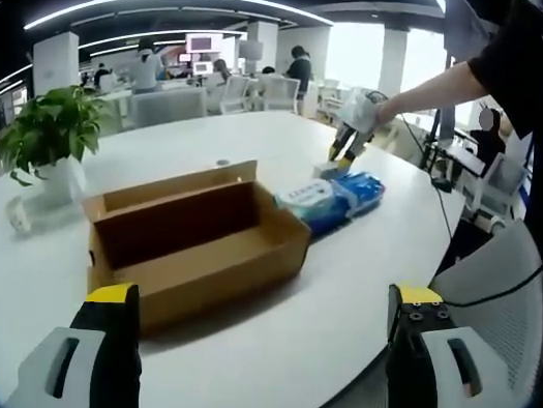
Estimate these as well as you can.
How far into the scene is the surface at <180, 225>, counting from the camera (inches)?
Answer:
About 13.3 inches
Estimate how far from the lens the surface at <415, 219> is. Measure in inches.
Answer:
About 18.8 inches
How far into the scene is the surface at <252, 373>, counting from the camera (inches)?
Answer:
About 8.0 inches
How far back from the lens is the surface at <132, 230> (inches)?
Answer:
About 11.4 inches
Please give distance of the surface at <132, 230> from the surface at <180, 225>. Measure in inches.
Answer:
About 3.2 inches
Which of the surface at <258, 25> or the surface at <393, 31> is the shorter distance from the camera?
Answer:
The surface at <393, 31>
